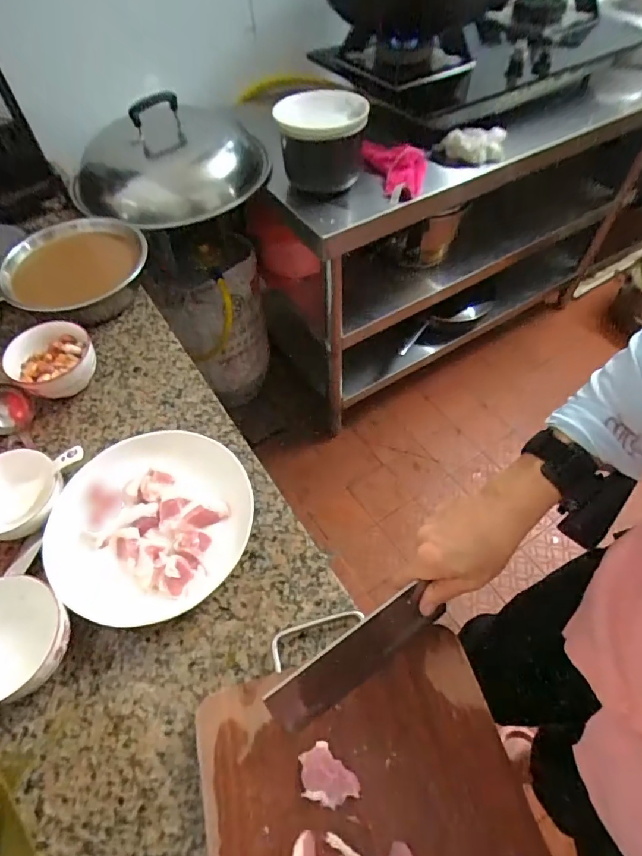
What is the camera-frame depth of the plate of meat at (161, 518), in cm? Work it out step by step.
Edge pixels: (44, 528), (252, 528)
Physical size across the line of sight: about 24.0 cm
Size in pixels = 252 - 44 = 208 px
Focal length: about 460 px
Distance from the camera = focal length * physical size / size in pixels = 460 * 24.0 / 208 = 53.1 cm
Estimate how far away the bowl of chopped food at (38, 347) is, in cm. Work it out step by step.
Edge pixels: (1, 360), (96, 360)
Physical size across the line of sight: about 13.4 cm
Size in pixels = 96 - 1 = 95 px
Distance from the camera = focal length * physical size / size in pixels = 460 * 13.4 / 95 = 64.9 cm
